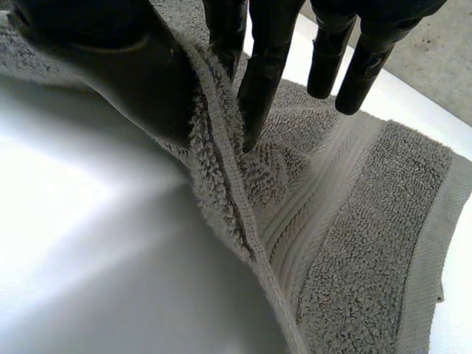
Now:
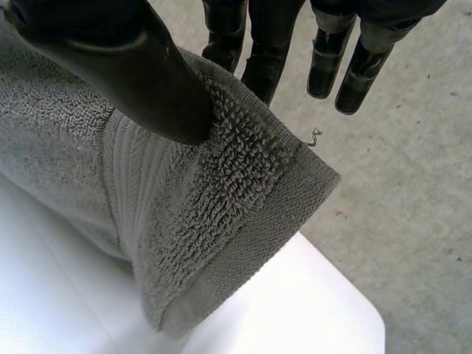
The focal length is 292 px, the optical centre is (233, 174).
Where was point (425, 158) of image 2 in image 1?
out of view
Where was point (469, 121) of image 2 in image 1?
out of view
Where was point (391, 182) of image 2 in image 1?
out of view
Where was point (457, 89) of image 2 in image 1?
out of view
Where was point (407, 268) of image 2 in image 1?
out of view
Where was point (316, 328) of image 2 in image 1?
out of view
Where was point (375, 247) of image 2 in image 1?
out of view
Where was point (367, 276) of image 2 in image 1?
out of view
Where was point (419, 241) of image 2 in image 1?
out of view
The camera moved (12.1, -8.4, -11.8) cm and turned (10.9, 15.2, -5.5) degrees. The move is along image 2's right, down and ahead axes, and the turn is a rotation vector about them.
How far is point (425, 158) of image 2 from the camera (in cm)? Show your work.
Same point in image 1: out of view, so can't triangulate
Depth: about 60.5 cm
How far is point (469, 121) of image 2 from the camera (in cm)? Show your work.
Same point in image 1: out of view, so can't triangulate
Depth: about 56.3 cm
